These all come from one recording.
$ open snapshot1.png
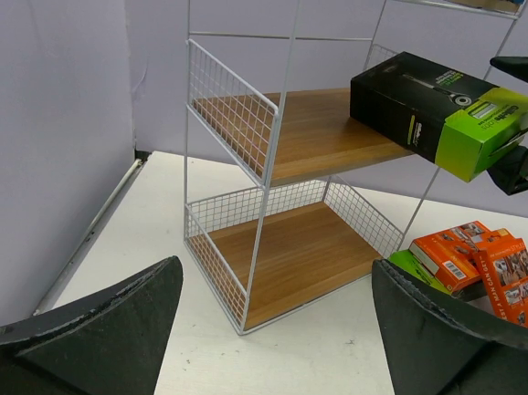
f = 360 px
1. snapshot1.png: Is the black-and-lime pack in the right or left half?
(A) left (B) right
(B)
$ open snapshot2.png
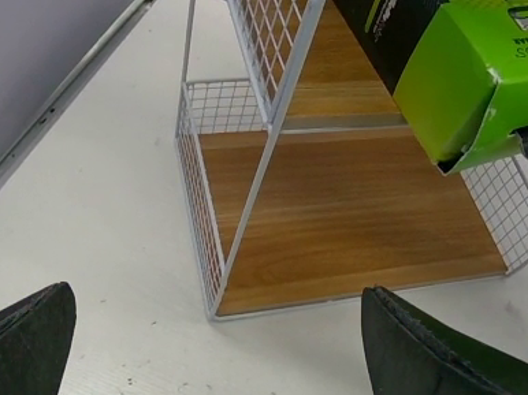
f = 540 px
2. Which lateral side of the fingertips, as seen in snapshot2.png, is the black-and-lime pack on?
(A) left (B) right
(B)
